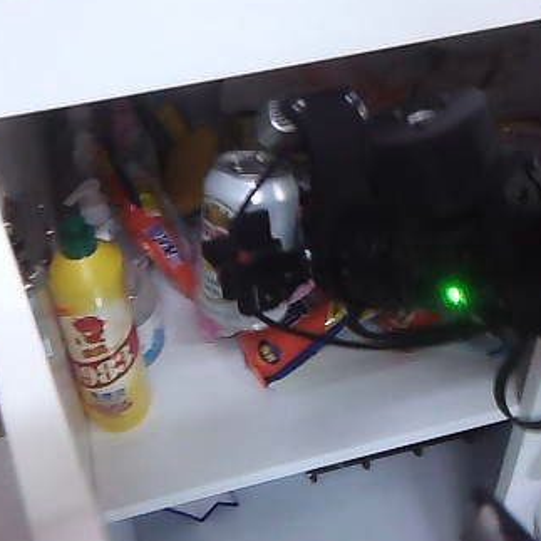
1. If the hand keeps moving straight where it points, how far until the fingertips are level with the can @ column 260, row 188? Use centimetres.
About 33.4 centimetres
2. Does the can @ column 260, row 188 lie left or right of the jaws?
Right
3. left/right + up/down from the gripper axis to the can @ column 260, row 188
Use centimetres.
2.3 centimetres to the right, 13.8 centimetres down
